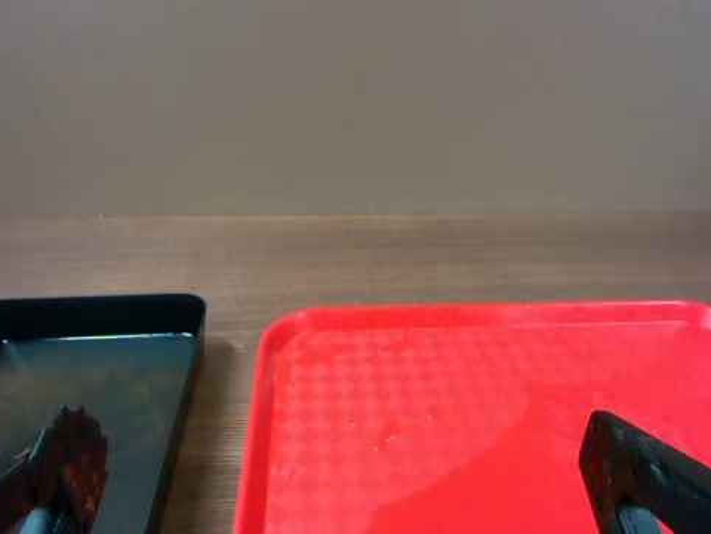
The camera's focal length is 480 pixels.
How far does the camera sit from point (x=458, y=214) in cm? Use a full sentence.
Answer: The picture puts point (x=458, y=214) at a depth of 62 cm.
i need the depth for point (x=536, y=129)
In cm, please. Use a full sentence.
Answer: The distance between the lens and point (x=536, y=129) is 58 cm.
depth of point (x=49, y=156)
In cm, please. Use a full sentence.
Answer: From where the picture was taken, point (x=49, y=156) is about 55 cm away.
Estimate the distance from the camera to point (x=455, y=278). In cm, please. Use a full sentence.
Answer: The range from the camera to point (x=455, y=278) is 49 cm.
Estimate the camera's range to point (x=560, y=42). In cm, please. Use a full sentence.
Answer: The depth of point (x=560, y=42) is 53 cm.
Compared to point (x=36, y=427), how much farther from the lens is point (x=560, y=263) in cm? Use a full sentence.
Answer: Point (x=560, y=263) sits deeper in the scene than point (x=36, y=427), by 22 cm.
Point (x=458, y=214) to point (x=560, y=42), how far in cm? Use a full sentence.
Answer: Point (x=458, y=214) and point (x=560, y=42) are 22 cm apart.
